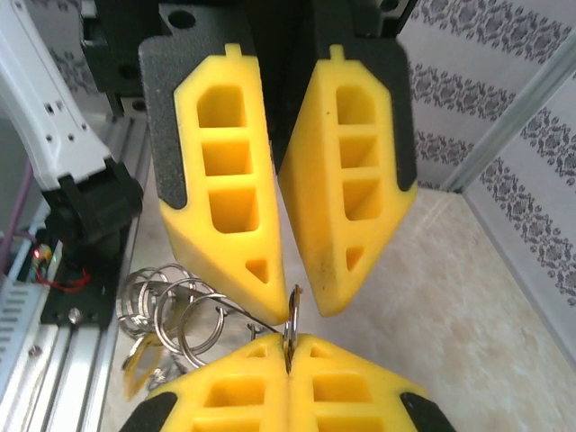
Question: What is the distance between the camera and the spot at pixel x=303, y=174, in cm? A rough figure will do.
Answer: 11 centimeters

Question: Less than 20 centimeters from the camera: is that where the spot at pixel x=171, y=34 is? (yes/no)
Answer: yes

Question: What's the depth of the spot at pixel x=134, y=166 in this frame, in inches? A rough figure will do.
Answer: 23 inches

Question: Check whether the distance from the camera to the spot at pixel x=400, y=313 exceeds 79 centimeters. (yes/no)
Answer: no

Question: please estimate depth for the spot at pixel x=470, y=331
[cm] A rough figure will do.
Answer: 57 centimeters

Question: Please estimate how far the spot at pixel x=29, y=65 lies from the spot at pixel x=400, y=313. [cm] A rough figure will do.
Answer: 55 centimeters

